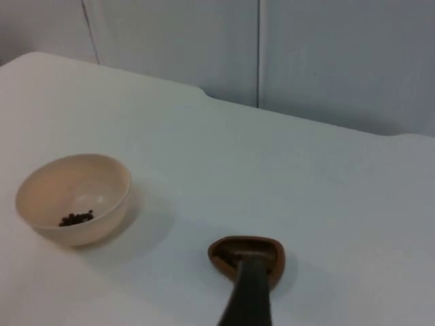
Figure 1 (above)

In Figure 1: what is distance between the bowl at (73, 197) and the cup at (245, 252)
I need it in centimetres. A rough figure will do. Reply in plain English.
That's roughly 27cm.
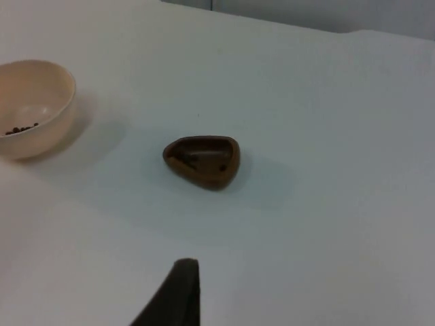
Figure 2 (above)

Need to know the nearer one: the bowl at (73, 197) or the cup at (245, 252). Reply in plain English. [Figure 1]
The cup.
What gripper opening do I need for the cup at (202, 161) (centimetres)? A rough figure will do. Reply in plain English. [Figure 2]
I'd put it at 9cm.
